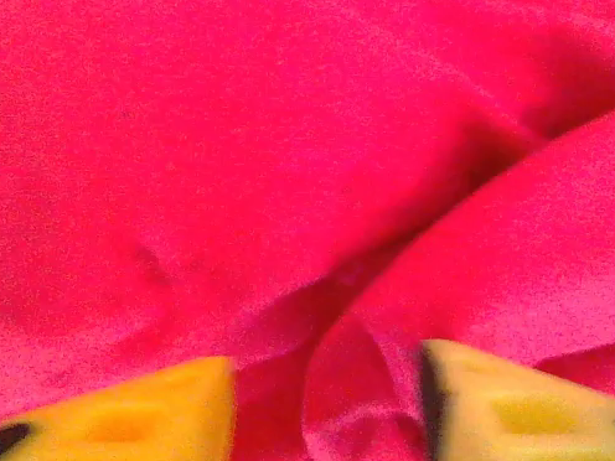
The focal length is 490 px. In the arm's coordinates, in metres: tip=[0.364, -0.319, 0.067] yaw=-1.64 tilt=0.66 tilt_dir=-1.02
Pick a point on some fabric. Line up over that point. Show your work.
Fabric: pixel (296, 133)
Where the gripper would land: (260, 321)
Offset right in the picture ≈ 0.008 m
Offset up in the picture ≈ 0.046 m
Picture right, in the arm's axes = (cos(yaw), sin(yaw)) = (cos(-1.64), sin(-1.64)) = (-0.069, -0.998)
Picture up, in the arm's axes = (-sin(yaw), cos(yaw)) = (0.998, -0.069)
Move = offset right × picture right + offset up × picture up = 0.008 × (-0.069, -0.998) + 0.046 × (0.998, -0.069) = (0.045, -0.011) m
Goal = tip + move = (0.364, -0.319) + (0.045, -0.011) = (0.409, -0.330) m
Distance to move = √(0.045² + (-0.011)²) = 0.046 m
Already lined up (within 0.02 m)? 0.046 ≥ 0.02, so no
